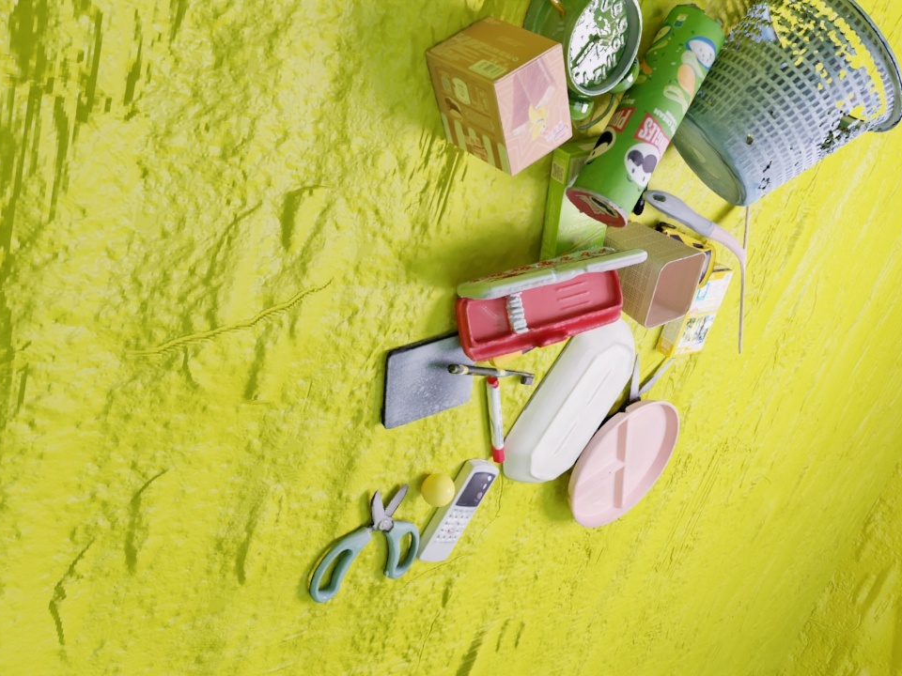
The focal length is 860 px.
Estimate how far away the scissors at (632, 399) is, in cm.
130.7
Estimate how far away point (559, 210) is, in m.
0.96
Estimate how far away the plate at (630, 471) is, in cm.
131.3
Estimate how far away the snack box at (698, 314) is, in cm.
127.2
